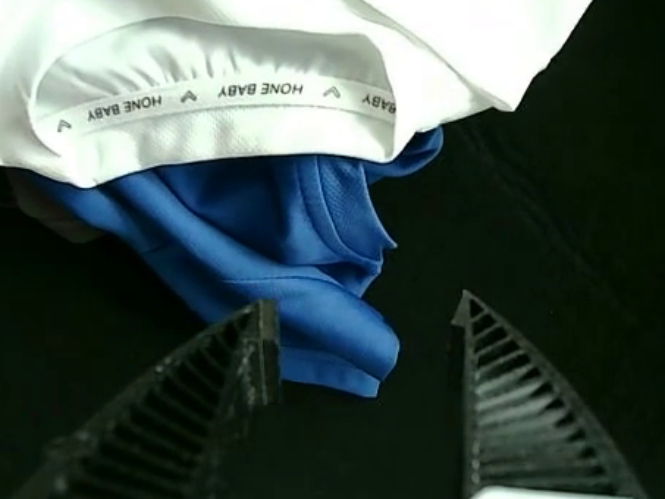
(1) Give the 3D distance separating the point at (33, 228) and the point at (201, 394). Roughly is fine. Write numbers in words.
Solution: twenty-four centimetres
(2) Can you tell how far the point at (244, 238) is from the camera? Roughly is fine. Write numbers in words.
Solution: twenty-two centimetres
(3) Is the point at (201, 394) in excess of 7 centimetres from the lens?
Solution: yep
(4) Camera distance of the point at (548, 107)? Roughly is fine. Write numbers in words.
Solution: twenty-nine centimetres
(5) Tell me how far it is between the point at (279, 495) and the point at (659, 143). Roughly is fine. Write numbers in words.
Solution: twenty-three centimetres
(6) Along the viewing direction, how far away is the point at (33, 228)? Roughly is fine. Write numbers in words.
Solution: thirty-one centimetres
